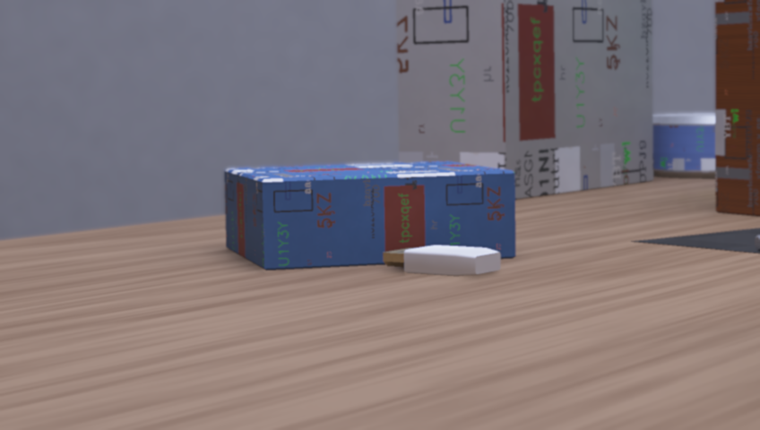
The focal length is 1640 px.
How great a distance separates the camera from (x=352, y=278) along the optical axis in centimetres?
48.8

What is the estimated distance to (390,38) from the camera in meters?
3.172

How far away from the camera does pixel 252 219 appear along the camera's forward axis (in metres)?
0.527

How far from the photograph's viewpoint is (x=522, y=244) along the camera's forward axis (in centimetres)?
57.7

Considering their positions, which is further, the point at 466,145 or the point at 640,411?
the point at 466,145

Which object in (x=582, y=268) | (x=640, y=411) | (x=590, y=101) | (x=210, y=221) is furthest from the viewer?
(x=590, y=101)

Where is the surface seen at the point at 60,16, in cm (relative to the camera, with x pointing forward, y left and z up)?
(312.6, 61.0, 37.9)

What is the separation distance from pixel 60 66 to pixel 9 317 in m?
2.781

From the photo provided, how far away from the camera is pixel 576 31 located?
32.45 inches

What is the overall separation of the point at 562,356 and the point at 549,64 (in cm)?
47.4

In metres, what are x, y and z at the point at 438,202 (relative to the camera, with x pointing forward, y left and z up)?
(0.523, -0.019, 0.004)

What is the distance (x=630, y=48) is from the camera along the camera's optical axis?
87.2 cm

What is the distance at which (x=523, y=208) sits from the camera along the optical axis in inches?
28.92

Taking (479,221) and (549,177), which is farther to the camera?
(549,177)

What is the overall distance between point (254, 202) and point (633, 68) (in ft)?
1.317

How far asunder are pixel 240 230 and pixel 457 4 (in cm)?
26.9

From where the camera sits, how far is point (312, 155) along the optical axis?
10.434 feet
